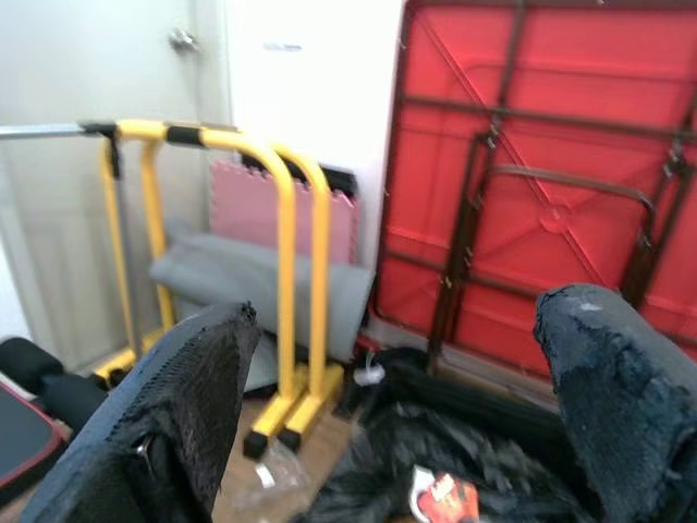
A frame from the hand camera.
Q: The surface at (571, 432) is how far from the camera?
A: 0.086 m
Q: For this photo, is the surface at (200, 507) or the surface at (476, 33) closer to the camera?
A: the surface at (200, 507)
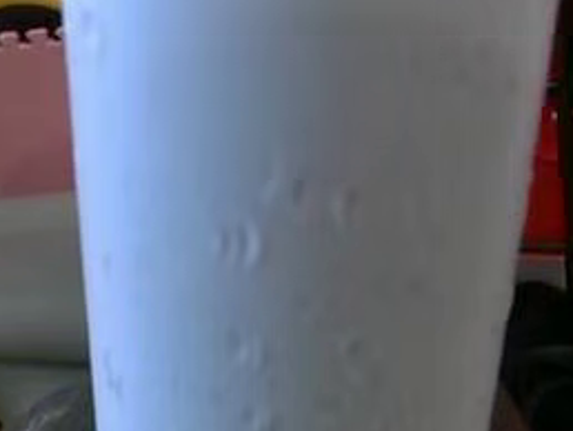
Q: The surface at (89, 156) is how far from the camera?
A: 0.060 m
